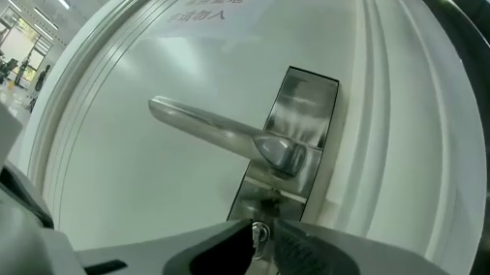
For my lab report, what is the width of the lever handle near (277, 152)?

0.021m

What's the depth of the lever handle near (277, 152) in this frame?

0.094m

